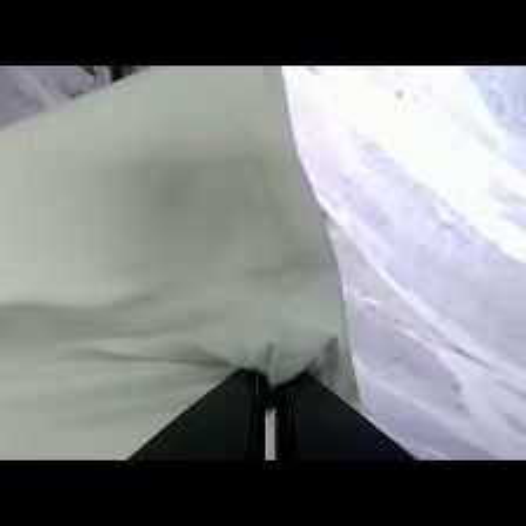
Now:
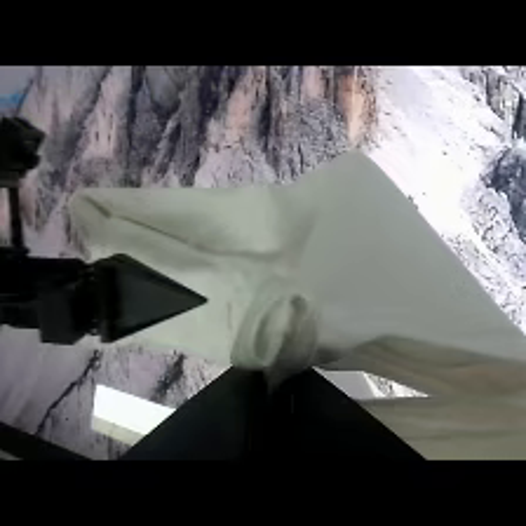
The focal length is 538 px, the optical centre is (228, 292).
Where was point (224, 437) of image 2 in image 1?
on the gripper
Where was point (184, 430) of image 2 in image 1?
on the gripper
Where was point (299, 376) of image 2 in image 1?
on the gripper
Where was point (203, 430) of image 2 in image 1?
on the gripper
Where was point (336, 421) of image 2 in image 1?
on the gripper
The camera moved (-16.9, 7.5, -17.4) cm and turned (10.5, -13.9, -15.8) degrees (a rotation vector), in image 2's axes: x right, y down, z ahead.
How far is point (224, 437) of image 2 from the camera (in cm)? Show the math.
In image 1: it moves with the camera, so can't triangulate
Depth by eye ≈ 10.8 cm
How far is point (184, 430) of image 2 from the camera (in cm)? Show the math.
In image 1: it moves with the camera, so can't triangulate
Depth by eye ≈ 11.1 cm
